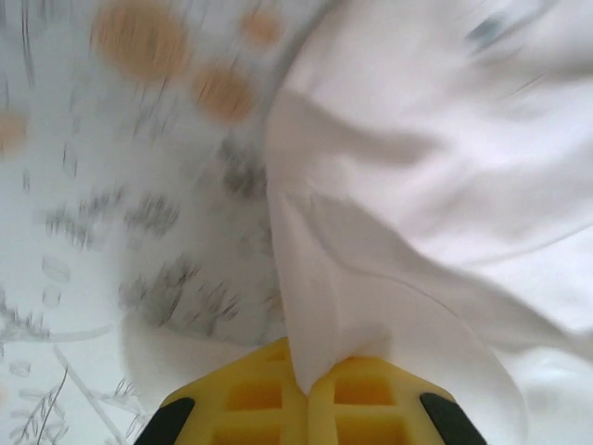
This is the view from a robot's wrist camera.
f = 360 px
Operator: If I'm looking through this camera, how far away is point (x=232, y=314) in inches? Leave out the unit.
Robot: 6.9
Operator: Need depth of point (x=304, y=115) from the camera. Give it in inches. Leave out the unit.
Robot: 7.3
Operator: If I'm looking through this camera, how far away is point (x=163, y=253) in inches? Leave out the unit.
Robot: 6.4
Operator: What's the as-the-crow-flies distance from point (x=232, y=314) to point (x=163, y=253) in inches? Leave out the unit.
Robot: 1.7
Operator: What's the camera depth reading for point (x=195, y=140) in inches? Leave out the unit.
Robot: 6.6
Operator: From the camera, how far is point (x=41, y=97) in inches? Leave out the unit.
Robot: 5.7
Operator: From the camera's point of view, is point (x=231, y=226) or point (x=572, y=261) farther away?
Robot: point (x=572, y=261)
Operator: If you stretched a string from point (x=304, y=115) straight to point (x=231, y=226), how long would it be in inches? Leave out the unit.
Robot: 2.7
